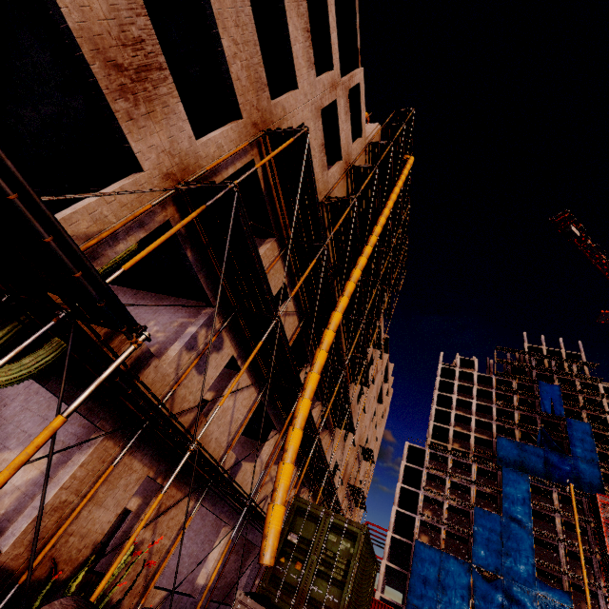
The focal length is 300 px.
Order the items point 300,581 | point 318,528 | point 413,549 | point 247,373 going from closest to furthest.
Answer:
point 300,581 → point 318,528 → point 247,373 → point 413,549

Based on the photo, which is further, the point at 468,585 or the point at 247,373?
the point at 468,585

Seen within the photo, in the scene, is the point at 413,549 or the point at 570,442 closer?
the point at 413,549

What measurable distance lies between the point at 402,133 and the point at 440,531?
61.7 metres

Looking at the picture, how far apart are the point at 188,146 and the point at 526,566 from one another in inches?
2591

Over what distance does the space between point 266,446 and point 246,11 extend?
15.6m

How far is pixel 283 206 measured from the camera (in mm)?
11773

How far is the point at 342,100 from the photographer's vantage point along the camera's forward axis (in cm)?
1541

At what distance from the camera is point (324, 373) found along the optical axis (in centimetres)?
1817

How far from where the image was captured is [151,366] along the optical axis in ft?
24.2

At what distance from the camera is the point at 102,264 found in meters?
5.98

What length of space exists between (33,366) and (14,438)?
443cm

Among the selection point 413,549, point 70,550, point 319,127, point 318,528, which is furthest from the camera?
point 413,549

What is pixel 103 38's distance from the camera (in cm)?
541

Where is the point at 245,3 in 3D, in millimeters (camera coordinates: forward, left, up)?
(8406, 1616, 8314)

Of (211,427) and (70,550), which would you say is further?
(211,427)

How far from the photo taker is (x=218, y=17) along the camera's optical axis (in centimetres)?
763

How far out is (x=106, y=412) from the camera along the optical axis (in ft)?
21.3

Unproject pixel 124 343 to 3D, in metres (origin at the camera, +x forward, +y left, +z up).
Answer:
(6.64, 3.93, -0.86)

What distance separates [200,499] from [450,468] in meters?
59.3

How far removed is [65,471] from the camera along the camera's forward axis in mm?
6102

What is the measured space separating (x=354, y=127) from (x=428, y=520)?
199ft

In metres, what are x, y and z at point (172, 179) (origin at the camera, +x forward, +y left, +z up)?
(7.13, 3.09, 2.93)
